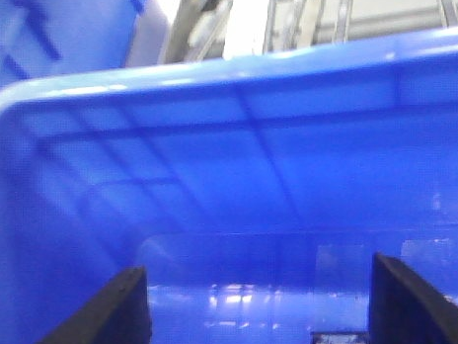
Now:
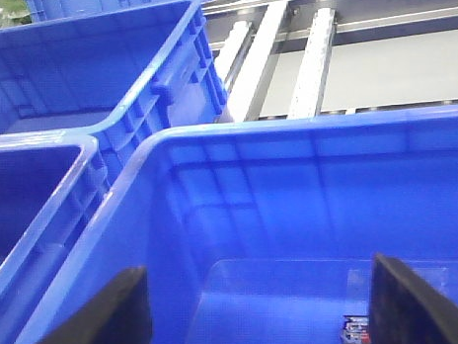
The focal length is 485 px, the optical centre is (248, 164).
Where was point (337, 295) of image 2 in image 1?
[302, 284]
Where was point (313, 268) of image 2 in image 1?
[270, 244]
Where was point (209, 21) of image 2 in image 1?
out of view
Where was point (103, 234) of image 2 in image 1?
out of view
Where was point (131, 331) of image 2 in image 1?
on the gripper
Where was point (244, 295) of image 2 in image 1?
[181, 288]
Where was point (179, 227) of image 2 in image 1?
[71, 221]
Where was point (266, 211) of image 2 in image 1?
[194, 185]
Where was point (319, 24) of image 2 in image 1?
out of view
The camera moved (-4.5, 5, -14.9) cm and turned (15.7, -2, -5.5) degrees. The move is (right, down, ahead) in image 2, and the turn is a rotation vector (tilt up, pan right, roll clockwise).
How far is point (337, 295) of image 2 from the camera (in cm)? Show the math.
In image 1: (302, 284)
Lens distortion: small
With the camera's turn undone = (302, 284) rotated by (-15.7, 2, 5.5) degrees = (307, 447)
Disparity in y = 447 - 295 = 152 px
Pixels from centre = 447 - 164 = 283 px
Depth = (focal length * move down - pixels from centre * move ahead) / disparity = (485 * 5 - 283 * (-14.9)) / 152 = (2425 - (-4216.7)) / 152 = 6641.7 / 152 = 43.7 cm
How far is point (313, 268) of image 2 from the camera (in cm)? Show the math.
In image 1: (270, 244)
Lens distortion: small
With the camera's turn undone = (270, 244) rotated by (-15.7, 2, 5.5) degrees = (275, 394)
Disparity in y = 394 - 268 = 126 px
Pixels from centre = 394 - 164 = 230 px
Depth = (focal length * move down - pixels from centre * move ahead) / disparity = (485 * 5 - 230 * (-14.9)) / 126 = (2425 - (-3427)) / 126 = 5852 / 126 = 46.4 cm
